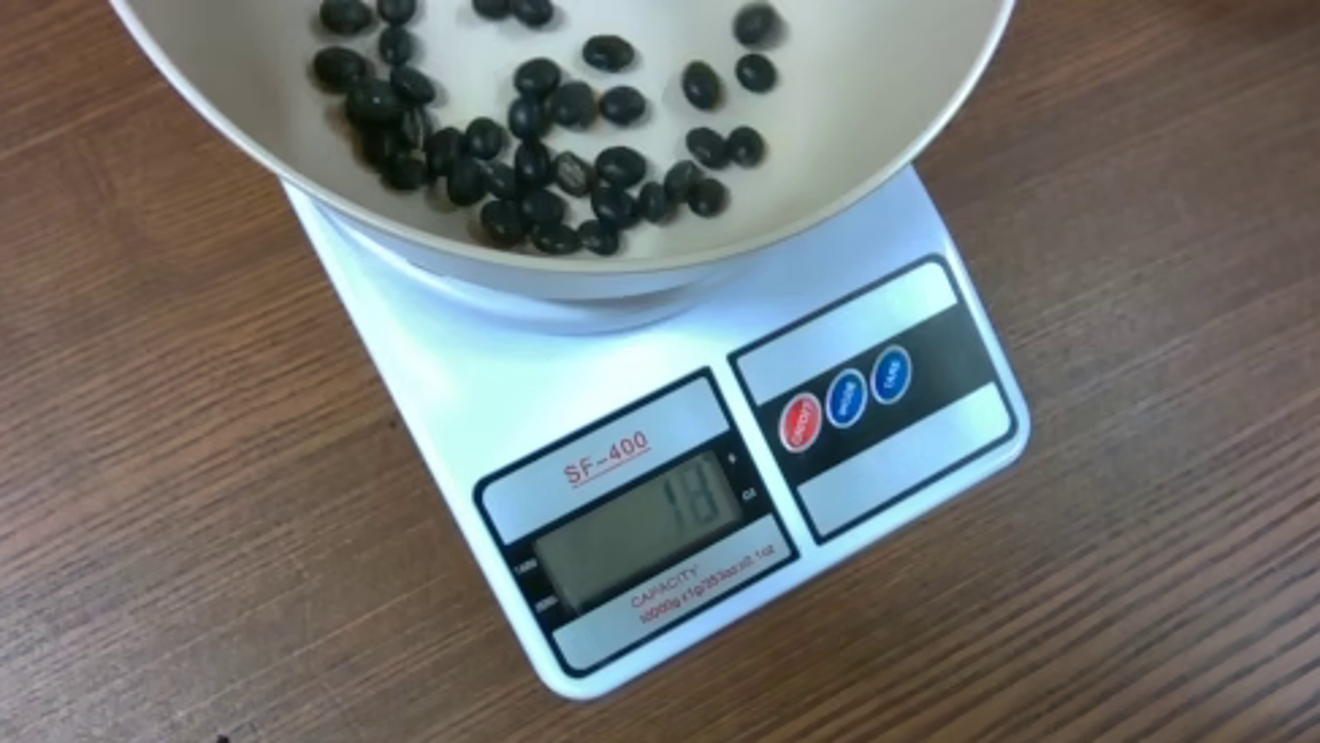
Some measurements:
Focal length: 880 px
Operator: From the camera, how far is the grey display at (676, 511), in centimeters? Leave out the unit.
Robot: 22.6
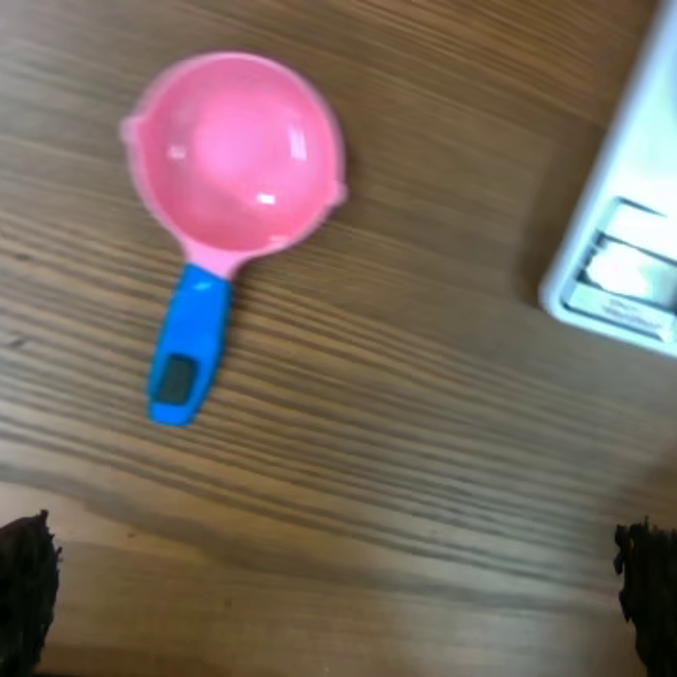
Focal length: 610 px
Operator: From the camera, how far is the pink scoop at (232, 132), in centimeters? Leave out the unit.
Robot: 24.0
